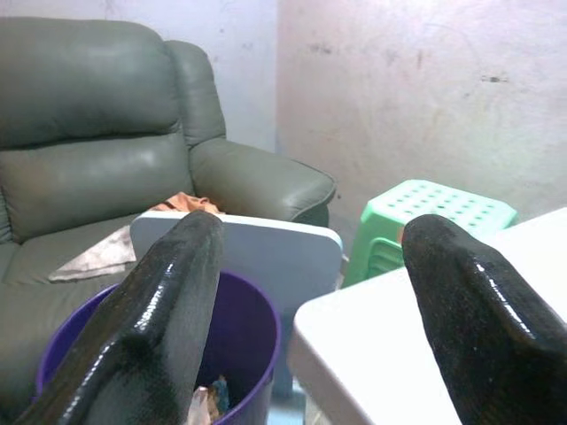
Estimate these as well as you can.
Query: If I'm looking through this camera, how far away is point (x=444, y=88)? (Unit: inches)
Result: The depth of point (x=444, y=88) is 35.6 inches.
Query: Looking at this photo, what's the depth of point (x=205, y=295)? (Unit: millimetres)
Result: Along the camera's viewing axis, point (x=205, y=295) is 84 millimetres out.
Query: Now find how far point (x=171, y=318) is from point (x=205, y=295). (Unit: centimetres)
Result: The 3D distance between point (x=205, y=295) and point (x=171, y=318) comes to 2.3 centimetres.
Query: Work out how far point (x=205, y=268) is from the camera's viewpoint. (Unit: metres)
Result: Along the camera's viewing axis, point (x=205, y=268) is 0.081 metres out.
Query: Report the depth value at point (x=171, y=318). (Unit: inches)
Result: In this image, the depth of point (x=171, y=318) is roughly 2.4 inches.
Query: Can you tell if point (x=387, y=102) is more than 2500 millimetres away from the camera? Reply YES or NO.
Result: NO
